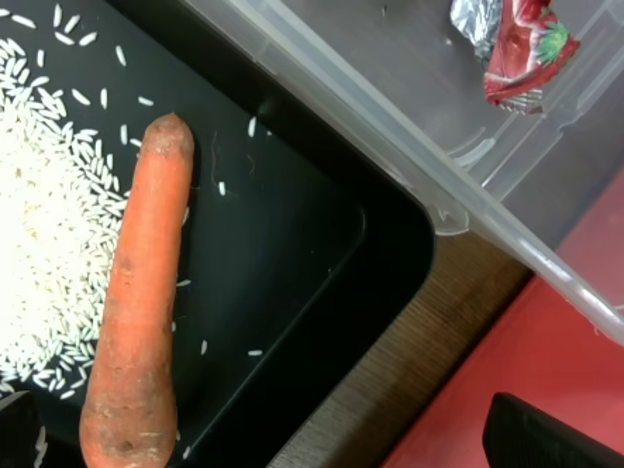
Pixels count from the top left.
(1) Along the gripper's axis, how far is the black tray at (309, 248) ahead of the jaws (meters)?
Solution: 0.108 m
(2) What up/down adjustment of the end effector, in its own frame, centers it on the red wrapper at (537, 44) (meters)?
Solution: 0.069 m up
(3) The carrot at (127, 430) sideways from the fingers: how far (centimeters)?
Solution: 5.2 cm left
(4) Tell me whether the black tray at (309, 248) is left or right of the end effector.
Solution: Right
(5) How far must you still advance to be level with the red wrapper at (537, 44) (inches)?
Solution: 4.0 in
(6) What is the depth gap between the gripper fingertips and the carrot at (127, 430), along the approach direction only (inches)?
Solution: 2.1 in
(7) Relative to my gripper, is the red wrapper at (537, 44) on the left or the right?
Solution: Right
